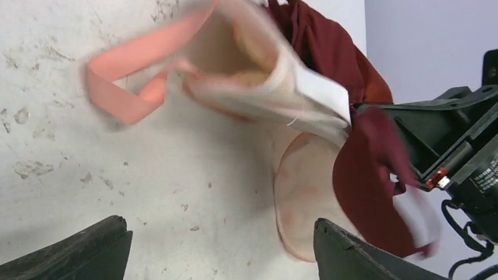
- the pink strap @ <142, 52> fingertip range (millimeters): 177
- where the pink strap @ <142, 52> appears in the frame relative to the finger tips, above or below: above
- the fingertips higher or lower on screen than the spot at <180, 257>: higher
